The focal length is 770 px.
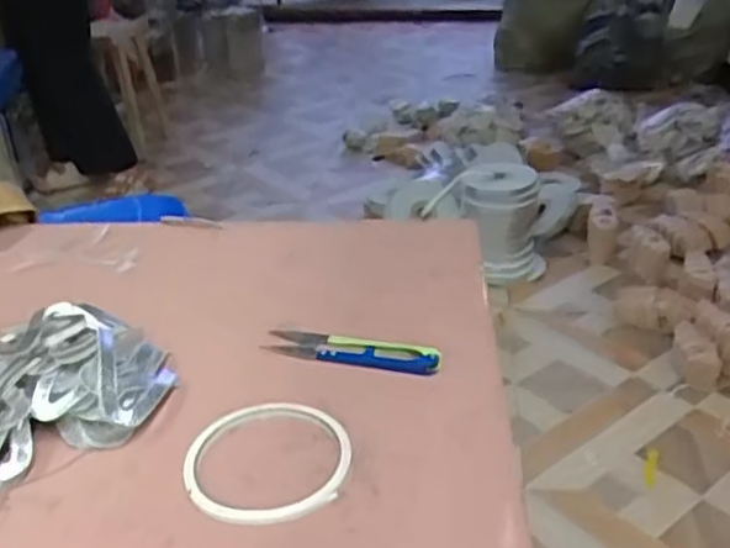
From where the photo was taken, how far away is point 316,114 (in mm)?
2870

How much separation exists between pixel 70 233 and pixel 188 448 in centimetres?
31.5

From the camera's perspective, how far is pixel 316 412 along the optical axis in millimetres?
455

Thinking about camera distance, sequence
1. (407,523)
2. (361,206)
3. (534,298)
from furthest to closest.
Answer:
(361,206) > (534,298) > (407,523)

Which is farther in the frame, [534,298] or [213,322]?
[534,298]

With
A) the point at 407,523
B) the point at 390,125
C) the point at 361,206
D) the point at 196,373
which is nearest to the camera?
the point at 407,523

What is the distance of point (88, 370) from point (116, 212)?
5.068 feet

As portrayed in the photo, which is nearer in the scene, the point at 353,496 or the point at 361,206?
the point at 353,496

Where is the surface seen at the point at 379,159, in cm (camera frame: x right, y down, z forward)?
(5.0, -40.3, 272.8)

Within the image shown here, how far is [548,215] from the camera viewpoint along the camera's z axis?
6.740ft

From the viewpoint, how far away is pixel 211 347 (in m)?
0.510

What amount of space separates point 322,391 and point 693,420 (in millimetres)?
1276

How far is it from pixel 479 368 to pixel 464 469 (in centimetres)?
8.7

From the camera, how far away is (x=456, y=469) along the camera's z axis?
1.365 feet

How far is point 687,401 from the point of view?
1.625 m

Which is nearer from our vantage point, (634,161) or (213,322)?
(213,322)

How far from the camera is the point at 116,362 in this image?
1.541 ft

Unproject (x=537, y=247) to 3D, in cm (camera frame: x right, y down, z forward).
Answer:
(45.1, -7.0, 202.3)

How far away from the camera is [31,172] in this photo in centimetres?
243.3

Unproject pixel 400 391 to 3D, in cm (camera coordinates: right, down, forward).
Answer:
(2.2, 7.3, 47.9)

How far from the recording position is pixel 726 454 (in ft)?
4.796

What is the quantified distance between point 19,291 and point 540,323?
1418mm

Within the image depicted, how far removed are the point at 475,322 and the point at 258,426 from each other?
0.173m
